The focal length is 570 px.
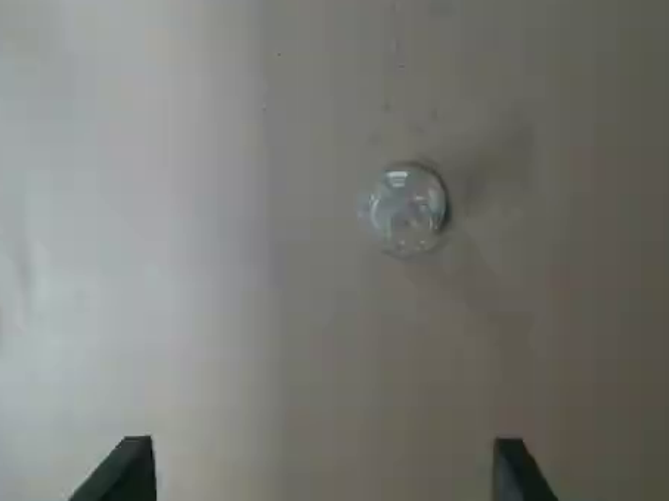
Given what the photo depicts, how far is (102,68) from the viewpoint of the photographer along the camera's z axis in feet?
1.92

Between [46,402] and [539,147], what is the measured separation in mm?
600

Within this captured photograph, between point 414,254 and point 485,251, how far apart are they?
74mm

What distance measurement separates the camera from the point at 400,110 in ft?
1.88

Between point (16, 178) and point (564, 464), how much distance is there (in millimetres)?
666

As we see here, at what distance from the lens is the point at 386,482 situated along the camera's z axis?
640mm

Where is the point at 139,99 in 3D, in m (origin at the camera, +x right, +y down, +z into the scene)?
(-0.198, -0.153, 0.587)

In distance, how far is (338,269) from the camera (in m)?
0.60

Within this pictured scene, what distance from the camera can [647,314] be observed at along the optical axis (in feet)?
1.94

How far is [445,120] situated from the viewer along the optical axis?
0.57m

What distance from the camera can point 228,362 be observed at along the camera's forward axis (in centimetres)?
62.8

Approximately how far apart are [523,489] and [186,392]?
56.7 centimetres

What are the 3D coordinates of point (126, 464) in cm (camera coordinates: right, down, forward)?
(-4.8, 4.9, 13.4)

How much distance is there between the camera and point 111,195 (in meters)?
0.60

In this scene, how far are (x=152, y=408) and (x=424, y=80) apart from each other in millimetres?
457

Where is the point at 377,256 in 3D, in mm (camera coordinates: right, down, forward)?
(45, 6, 599)

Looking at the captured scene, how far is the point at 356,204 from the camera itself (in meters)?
0.59

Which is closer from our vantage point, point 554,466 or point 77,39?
point 77,39

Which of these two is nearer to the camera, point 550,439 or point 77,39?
point 77,39

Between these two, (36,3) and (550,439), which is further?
(550,439)

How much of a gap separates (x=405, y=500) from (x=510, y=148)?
0.40m
